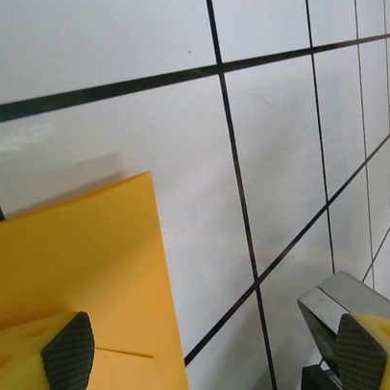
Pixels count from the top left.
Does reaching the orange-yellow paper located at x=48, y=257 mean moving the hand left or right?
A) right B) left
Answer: B) left
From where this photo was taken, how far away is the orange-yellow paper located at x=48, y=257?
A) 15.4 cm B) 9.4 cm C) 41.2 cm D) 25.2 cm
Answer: B) 9.4 cm
